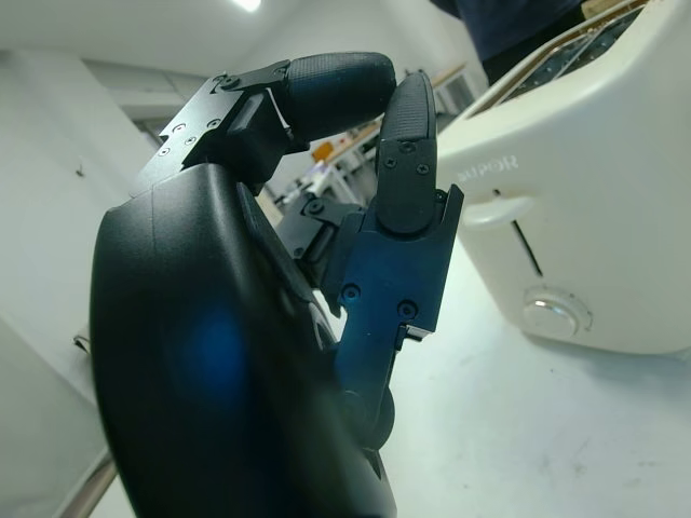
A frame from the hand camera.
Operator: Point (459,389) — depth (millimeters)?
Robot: Maybe 253 mm.
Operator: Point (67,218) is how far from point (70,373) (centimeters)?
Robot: It comes to 71.5 cm.
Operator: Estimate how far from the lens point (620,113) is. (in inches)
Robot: It's 5.4 in away.
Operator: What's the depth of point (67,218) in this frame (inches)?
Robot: The camera is 54.9 in from point (67,218).
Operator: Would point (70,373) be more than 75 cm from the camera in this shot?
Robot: yes
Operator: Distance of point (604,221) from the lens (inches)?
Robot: Maybe 6.1 in.
